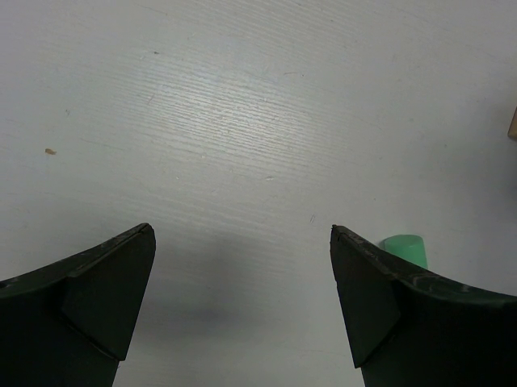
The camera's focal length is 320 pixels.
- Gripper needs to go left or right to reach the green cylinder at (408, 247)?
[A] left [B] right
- B
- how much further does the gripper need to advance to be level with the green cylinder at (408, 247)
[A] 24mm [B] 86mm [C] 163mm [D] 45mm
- D
